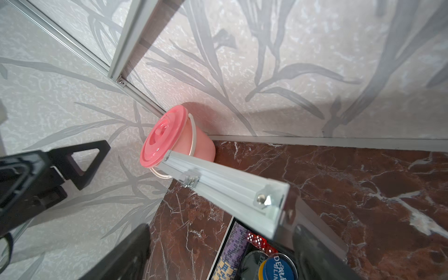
Operator: How much lateral travel brings the tool tip in line with the pink bucket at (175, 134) (metres)? Return JSON. Count right as positive.
Robot: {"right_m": -0.122}
Operator: Question for the scene: gripper goes 0.69 m ahead in its facing direction — is the pink bucket still beyond it? Return JSON.
Robot: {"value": false}
